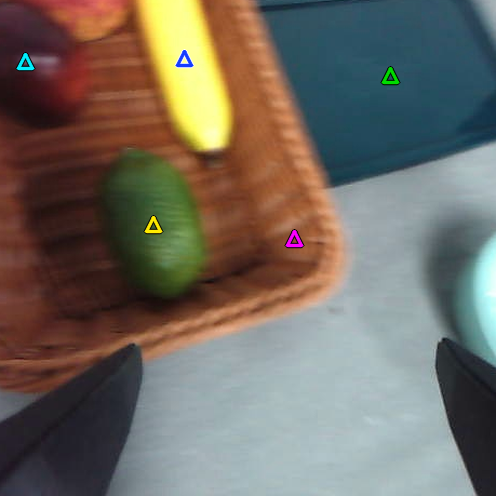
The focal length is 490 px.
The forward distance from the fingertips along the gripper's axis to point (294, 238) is 0.178 m.
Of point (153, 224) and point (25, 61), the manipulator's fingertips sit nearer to point (153, 224).
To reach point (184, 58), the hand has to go left.
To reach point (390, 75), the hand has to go right.
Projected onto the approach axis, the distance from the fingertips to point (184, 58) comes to 0.218 m.
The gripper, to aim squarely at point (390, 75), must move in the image up.
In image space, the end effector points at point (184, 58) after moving up.
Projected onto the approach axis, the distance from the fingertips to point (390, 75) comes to 0.321 m.
